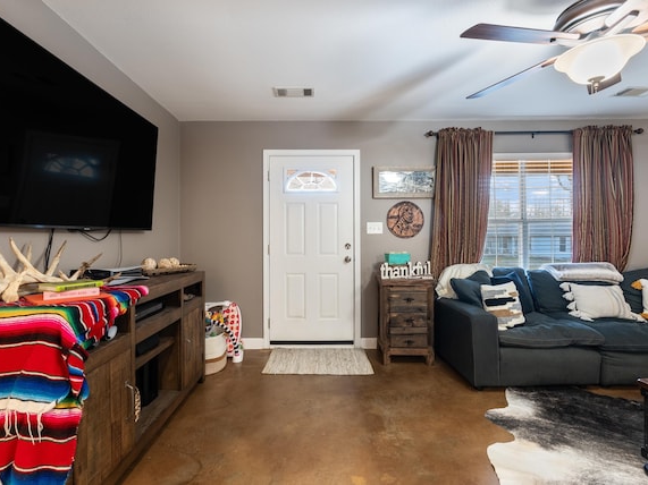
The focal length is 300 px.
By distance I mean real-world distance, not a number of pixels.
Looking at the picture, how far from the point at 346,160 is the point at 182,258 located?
2.08m

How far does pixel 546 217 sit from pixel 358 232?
2062mm

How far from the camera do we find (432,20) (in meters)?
1.77

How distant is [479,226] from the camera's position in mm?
3167

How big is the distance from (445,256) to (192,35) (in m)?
2.87

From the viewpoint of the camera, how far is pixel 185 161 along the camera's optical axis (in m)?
3.20

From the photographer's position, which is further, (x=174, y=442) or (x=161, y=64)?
(x=161, y=64)

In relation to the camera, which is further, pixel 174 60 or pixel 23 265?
pixel 174 60

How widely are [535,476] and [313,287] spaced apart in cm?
220

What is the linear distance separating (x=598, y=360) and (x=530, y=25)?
7.95 feet

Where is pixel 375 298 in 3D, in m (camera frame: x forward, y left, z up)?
(3.29, -0.55, -0.61)

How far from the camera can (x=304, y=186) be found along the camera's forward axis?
10.7 feet

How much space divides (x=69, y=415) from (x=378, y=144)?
317cm

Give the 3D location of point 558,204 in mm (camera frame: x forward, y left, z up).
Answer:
(3353, -2546, 413)

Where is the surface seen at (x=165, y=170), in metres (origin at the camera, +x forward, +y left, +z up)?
(2.89, 1.56, 0.71)

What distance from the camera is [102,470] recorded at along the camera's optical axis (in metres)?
1.25

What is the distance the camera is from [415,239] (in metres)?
3.29

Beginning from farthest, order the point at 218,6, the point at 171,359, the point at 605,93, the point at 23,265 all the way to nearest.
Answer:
the point at 605,93, the point at 171,359, the point at 218,6, the point at 23,265

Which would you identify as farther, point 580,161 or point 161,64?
point 580,161

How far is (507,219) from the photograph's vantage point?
3.36 meters

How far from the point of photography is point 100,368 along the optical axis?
4.10ft

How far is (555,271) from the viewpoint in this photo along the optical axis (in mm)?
3007

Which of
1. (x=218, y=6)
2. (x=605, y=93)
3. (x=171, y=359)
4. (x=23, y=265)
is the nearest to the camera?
(x=23, y=265)
